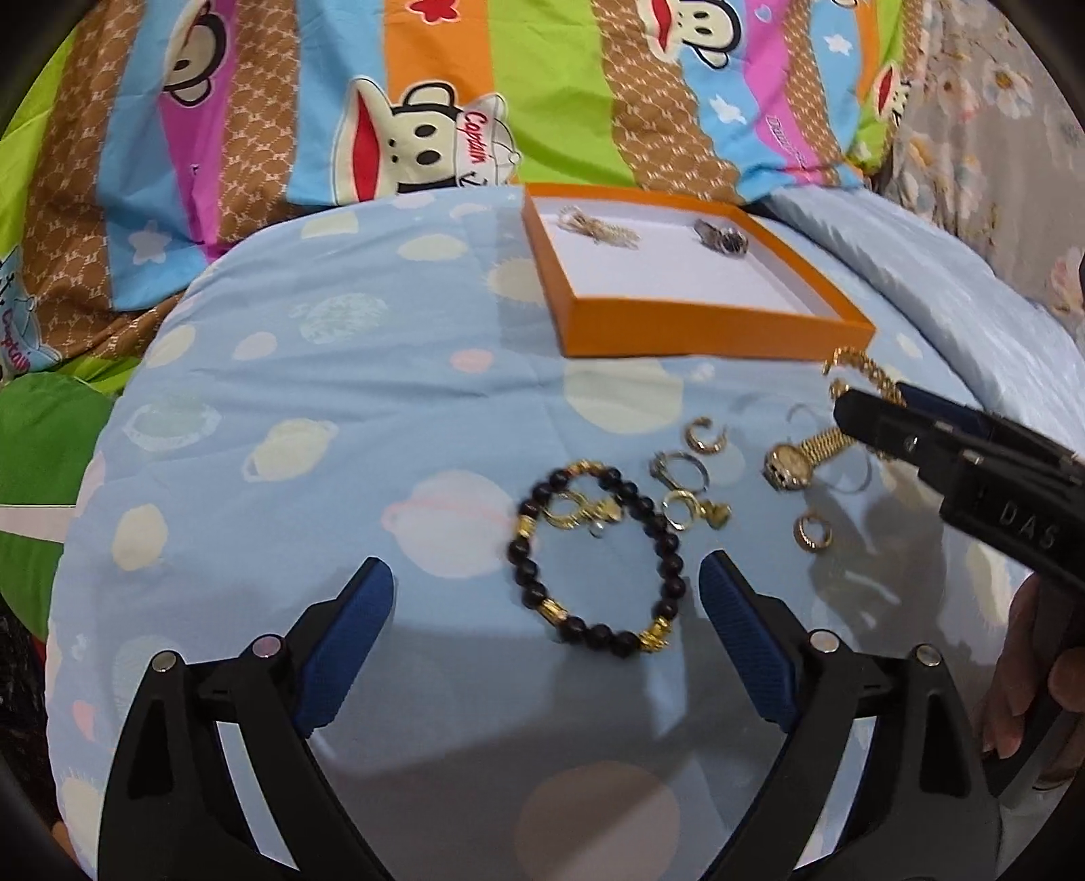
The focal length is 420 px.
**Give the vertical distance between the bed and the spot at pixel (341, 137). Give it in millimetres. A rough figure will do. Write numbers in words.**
sixty-one millimetres

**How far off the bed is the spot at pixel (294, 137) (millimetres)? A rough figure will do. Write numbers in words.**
seventy-three millimetres

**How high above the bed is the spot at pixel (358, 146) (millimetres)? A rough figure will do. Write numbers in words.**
forty-eight millimetres

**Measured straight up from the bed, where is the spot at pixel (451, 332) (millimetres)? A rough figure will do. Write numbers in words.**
zero millimetres

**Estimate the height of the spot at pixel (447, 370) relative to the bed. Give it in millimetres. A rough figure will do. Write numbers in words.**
zero millimetres

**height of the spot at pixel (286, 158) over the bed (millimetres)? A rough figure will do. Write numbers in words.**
fifty-one millimetres

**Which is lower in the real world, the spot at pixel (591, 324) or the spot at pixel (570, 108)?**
the spot at pixel (591, 324)

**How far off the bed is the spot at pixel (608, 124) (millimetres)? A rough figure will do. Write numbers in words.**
sixty millimetres

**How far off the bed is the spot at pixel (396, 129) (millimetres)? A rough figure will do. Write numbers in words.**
sixty-three millimetres

